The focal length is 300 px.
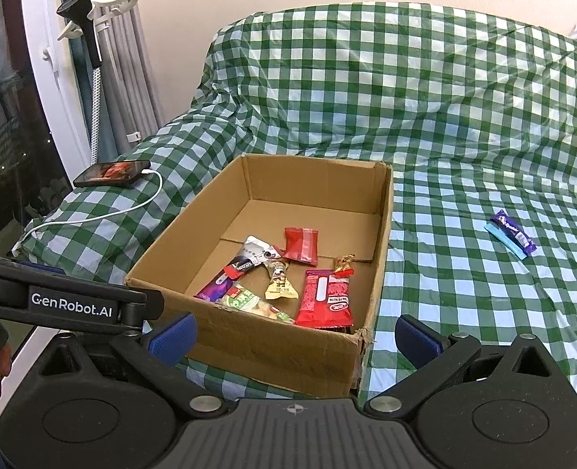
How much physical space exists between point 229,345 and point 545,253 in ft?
1.869

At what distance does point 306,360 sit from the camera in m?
0.280

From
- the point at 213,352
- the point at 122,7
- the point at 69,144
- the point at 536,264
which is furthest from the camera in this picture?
the point at 69,144

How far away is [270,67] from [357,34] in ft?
0.804

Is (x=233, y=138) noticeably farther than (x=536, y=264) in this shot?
Yes

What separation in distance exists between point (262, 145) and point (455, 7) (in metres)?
0.694

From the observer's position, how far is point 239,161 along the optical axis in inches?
21.94

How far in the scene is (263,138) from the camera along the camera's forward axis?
77.2cm

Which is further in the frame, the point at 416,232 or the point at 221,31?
the point at 221,31

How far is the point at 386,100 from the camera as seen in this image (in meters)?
0.680

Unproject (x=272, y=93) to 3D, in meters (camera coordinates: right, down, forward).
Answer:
(-0.044, -0.372, 0.749)

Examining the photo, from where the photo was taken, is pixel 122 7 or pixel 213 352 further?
pixel 122 7

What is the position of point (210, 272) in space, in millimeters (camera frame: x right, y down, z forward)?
(-121, 58, 462)

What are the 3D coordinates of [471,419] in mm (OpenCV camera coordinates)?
(36, 37, 45)

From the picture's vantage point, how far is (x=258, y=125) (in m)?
0.771

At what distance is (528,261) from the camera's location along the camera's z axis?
42.3 centimetres

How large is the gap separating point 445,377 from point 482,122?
30.52 inches

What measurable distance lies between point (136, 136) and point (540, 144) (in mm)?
1189

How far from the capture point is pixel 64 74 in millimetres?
788

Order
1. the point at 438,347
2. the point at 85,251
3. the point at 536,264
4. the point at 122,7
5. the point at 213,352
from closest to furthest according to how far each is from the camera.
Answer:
the point at 438,347, the point at 213,352, the point at 85,251, the point at 536,264, the point at 122,7

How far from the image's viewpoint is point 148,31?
0.896 metres

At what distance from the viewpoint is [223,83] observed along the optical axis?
2.551ft

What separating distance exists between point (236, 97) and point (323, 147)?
0.282m
